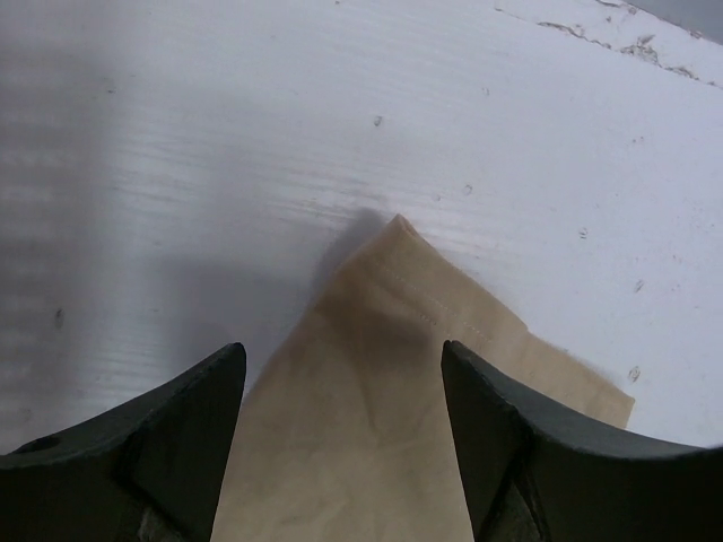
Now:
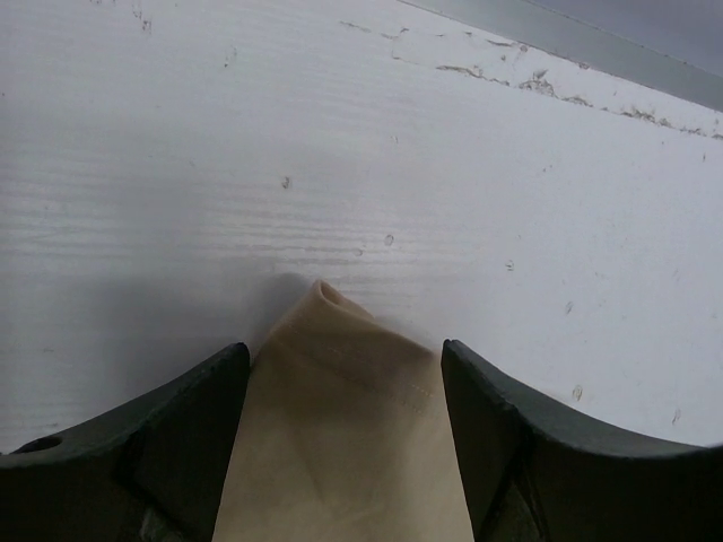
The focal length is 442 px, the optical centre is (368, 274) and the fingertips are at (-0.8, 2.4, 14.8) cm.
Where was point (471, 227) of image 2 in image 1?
[550, 189]
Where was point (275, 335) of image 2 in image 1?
[351, 262]
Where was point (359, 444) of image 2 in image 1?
[414, 376]
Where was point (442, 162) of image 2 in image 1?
[530, 119]
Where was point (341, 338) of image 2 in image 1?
[413, 273]
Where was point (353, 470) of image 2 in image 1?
[404, 399]
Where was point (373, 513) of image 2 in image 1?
[417, 445]
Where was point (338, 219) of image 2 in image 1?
[421, 163]
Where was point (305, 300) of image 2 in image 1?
[384, 232]
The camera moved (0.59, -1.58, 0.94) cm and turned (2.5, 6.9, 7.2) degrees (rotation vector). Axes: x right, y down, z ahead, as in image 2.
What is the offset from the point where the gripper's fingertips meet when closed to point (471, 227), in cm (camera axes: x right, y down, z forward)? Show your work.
Same point in image 1: (550, 189)
Lens distortion: small
With the camera's turn undone = (550, 189) rotated by (-2.5, -6.9, -7.2) degrees = (479, 194)
Parallax in y = 194 - 227 = -33 px
Pixels from centre = 194 - 274 = -80 px
Depth = (focal length × move down - pixels from centre × move ahead) / parallax = (442 × (-1.58) - (-80) × 0.94) / (-33) = (-698.36 - (-75.2)) / (-33) = -623.16 / (-33) = 18.9 cm
Right of the camera = (x - centre x) × depth / focal length = (471 - 368) × 18.9 / 442 = 4.4 cm
Down from the camera = (y - centre y) × depth / focal length = (227 - 274) × 18.9 / 442 = -2.0 cm
Offset = (right, down, depth) - fingertips = (4.4, -2.0, 18.9) - (-0.8, 2.4, 14.8) = (5.2, -4.4, 4.1) cm
Would closing now pinch that exact spot? no
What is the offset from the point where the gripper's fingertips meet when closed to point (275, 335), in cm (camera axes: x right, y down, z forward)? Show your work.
Same point in image 1: (351, 262)
Lens distortion: small
With the camera's turn undone = (351, 262) rotated by (-2.5, -6.9, -7.2) degrees = (297, 287)
Parallax in y = 287 - 335 = -48 px
Pixels from centre = 287 - 274 = 13 px
Depth = (focal length × move down - pixels from centre × move ahead) / parallax = (442 × (-1.58) - 13 × 0.94) / (-48) = (-698.36 - 12.22) / (-48) = -710.58 / (-48) = 14.8 cm
Right of the camera = (x - centre x) × depth / focal length = (275 - 368) × 14.8 / 442 = -3.1 cm
Down from the camera = (y - centre y) × depth / focal length = (335 - 274) × 14.8 / 442 = 2.0 cm
Offset = (right, down, depth) - fingertips = (-3.1, 2.0, 14.8) - (-0.8, 2.4, 14.8) = (-2.3, -0.4, 0.0) cm
Would closing now pinch that exact spot? maybe
